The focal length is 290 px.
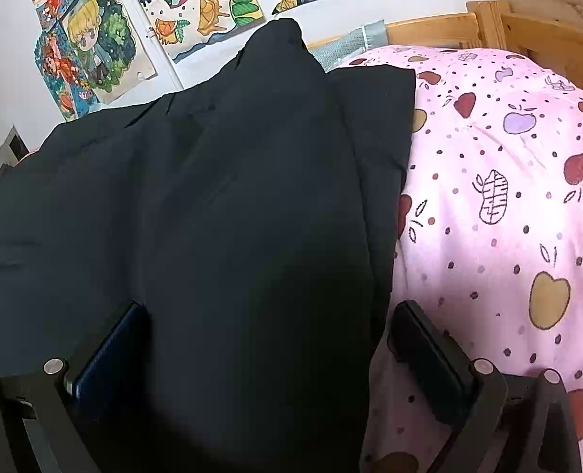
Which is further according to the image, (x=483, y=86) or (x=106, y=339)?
(x=483, y=86)

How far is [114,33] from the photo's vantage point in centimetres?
53.0

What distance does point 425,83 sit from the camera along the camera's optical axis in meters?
0.14

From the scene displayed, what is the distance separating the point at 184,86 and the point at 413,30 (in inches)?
21.09

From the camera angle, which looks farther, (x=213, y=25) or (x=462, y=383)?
(x=213, y=25)

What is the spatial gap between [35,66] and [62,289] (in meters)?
1.14

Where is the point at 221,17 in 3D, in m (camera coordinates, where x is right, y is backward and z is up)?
(-0.139, -0.487, 0.462)

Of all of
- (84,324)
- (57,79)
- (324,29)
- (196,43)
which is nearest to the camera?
(84,324)

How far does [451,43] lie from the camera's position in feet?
1.24

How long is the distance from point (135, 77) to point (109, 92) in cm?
11.8

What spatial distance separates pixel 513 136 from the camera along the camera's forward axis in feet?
0.29

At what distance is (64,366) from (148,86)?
78.1cm

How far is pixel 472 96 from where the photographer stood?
11.7 centimetres

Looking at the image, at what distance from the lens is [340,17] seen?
45.0 centimetres

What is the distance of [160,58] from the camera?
1.886ft

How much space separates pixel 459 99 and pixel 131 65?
0.79m

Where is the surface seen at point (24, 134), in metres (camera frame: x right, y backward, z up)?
(-1.215, -0.874, 0.453)

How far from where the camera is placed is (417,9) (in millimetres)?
397

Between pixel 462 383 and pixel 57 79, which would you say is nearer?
pixel 462 383

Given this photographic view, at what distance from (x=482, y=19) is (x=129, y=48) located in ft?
2.60

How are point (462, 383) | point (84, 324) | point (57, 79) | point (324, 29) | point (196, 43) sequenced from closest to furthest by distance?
point (462, 383)
point (84, 324)
point (324, 29)
point (196, 43)
point (57, 79)

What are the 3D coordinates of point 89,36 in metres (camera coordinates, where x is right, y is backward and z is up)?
(-0.556, -0.536, 0.557)

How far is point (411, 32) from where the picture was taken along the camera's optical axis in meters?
0.39
